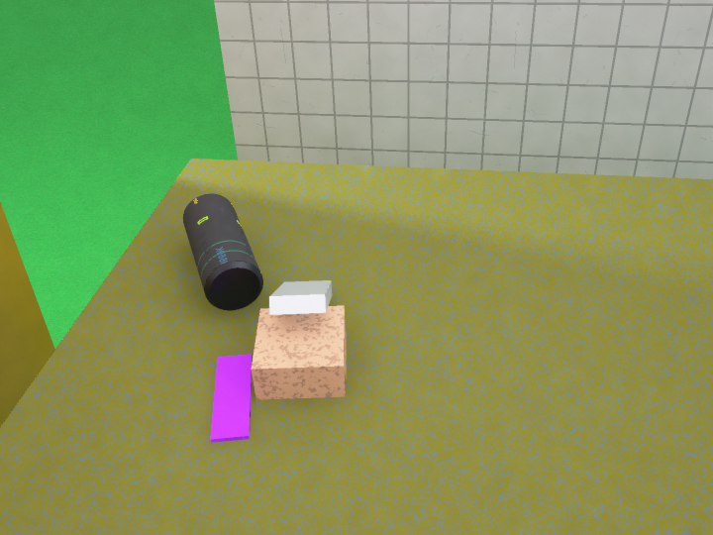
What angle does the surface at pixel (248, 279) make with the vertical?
0 deg
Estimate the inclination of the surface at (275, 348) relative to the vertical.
90 deg
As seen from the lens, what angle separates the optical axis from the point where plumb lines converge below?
54 deg
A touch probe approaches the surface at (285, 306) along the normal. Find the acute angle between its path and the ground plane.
31 deg
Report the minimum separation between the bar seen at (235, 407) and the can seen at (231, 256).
6 centimeters
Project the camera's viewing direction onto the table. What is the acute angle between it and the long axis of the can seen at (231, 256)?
18 deg
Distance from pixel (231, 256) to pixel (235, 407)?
14 centimeters
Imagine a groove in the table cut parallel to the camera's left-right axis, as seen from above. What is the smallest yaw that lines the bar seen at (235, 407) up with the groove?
85 deg
